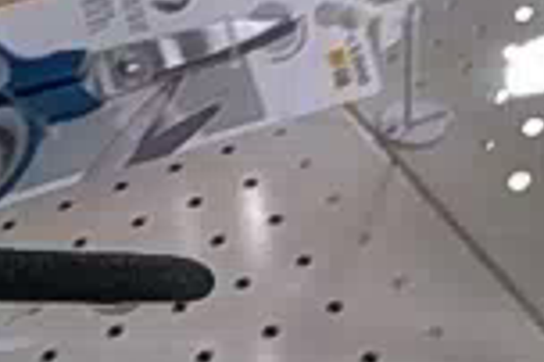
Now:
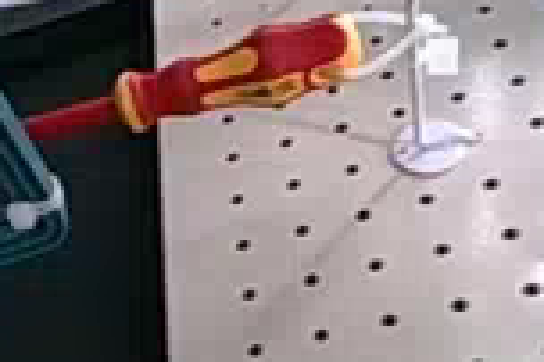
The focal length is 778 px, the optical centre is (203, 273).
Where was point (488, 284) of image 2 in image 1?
out of view
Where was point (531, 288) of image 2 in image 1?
out of view
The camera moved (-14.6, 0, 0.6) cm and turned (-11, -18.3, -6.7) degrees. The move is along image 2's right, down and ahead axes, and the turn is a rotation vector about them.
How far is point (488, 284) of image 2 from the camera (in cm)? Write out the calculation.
Match in image 1: out of view, so can't triangulate
Estimated depth ≈ 31.9 cm
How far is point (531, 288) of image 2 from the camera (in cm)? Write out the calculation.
Match in image 1: out of view, so can't triangulate
Estimated depth ≈ 31.5 cm
